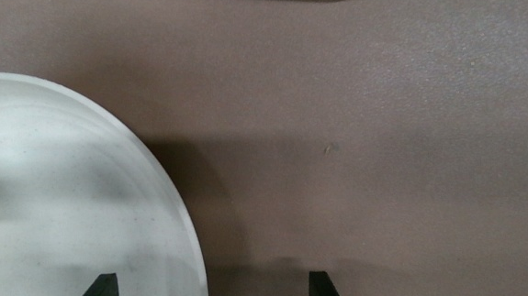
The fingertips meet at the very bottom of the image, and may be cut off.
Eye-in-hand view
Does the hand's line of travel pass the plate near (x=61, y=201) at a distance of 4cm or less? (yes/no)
No
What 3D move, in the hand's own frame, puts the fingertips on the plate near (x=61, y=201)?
Left 7.9cm, then up 3.3cm, then forward 2.1cm
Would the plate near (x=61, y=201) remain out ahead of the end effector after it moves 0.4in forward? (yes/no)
Yes
